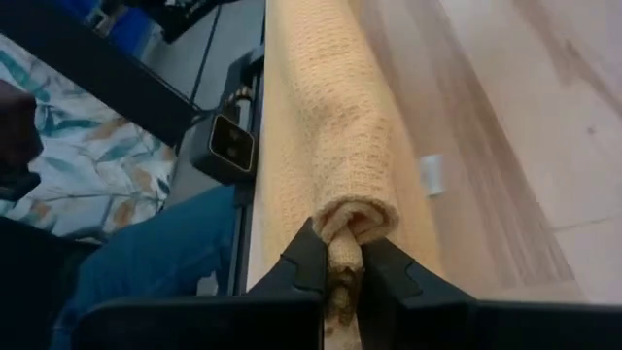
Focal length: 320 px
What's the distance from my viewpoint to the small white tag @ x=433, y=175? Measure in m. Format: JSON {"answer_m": 0.18}
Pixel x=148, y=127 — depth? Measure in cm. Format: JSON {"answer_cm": 200}
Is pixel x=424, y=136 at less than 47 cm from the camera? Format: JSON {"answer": true}
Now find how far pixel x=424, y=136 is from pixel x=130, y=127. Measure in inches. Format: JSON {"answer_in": 83}
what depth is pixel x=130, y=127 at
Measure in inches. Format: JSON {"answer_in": 76}
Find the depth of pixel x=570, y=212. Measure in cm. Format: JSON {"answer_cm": 14}
